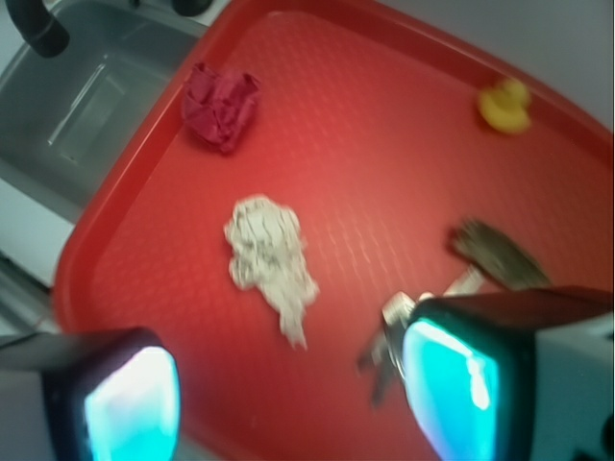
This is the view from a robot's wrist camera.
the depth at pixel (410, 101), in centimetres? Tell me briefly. Along the camera's viewing axis, pixel (410, 101) is 21.1 cm out.
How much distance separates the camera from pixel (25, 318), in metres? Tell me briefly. Pixel (25, 318) is at a depth of 0.187 m.
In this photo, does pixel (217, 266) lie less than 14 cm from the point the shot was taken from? Nope
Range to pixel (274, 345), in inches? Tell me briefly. Pixel (274, 345) is at a depth of 7.2 in.
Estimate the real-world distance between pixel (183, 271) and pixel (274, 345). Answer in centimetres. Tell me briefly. The segment joining pixel (183, 271) and pixel (274, 345) has a length of 7.1 cm.
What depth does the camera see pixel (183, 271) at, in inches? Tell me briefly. The z-distance from the camera to pixel (183, 271) is 7.6 in.
